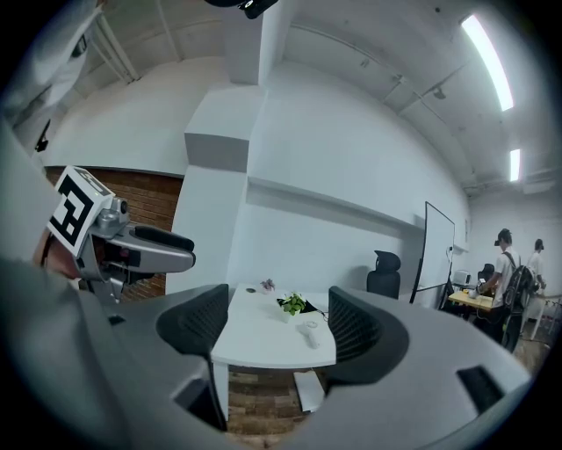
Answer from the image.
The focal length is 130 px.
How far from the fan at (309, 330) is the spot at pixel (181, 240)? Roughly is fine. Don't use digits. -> Twenty-two inches
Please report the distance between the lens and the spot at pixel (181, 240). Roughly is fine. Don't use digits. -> Seven inches
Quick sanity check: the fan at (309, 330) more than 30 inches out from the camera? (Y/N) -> N
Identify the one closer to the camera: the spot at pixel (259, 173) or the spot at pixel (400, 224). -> The spot at pixel (259, 173)
